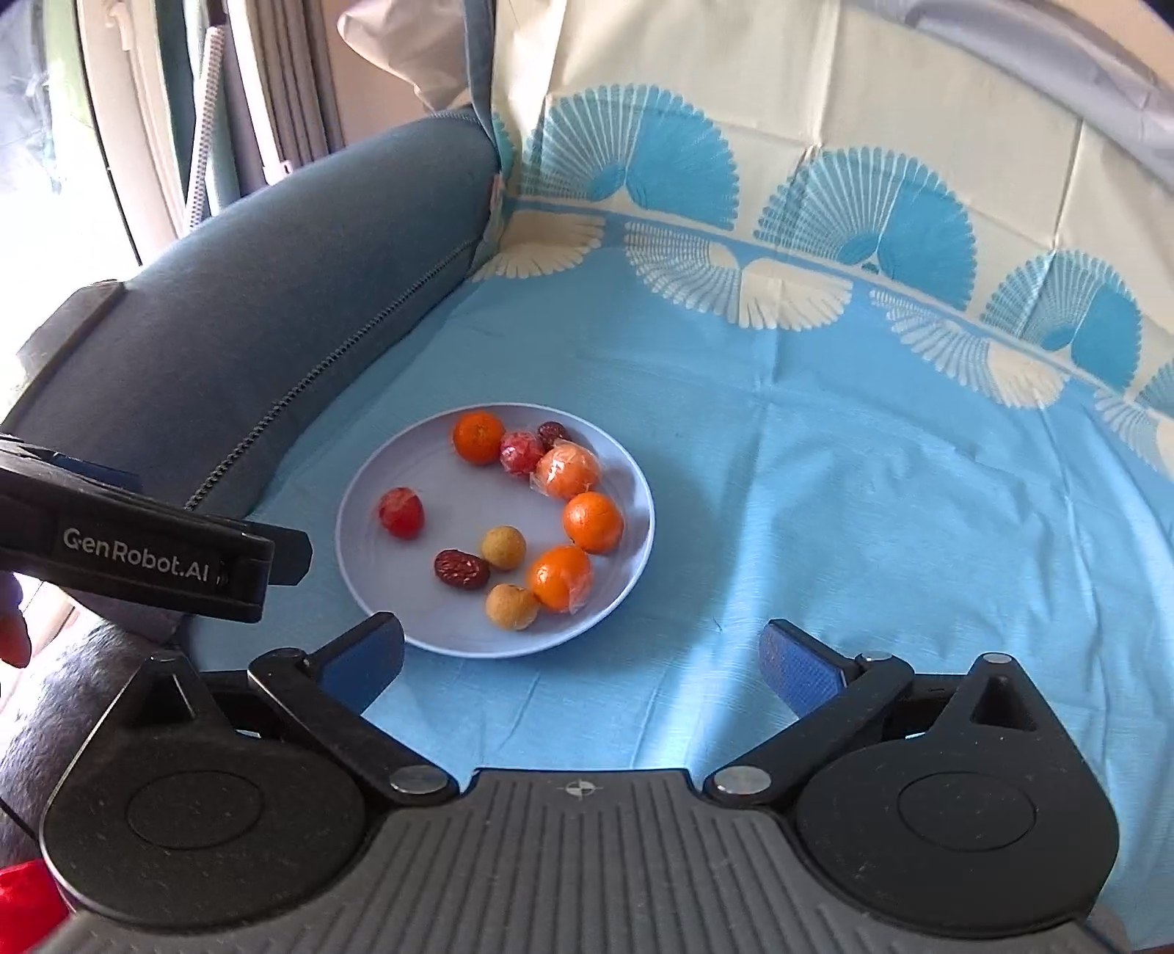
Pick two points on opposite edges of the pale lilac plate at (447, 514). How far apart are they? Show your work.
True size ≈ 19.6 cm
Edges: (336, 530), (653, 530)
Size in the image = 653 − 336 = 317 px
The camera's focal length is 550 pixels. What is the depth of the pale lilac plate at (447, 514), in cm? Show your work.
Depth = focal length × true size ÷ size in the image = 550 × 19.6 ÷ 317 = 34.0 cm
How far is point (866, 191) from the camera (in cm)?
48.8
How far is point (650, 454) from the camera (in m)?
0.401
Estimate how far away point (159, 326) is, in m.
0.277
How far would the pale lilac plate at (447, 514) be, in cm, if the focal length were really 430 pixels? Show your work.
Depth = focal length × true size ÷ size in the image = 430 × 19.6 ÷ 317 = 26.6 cm
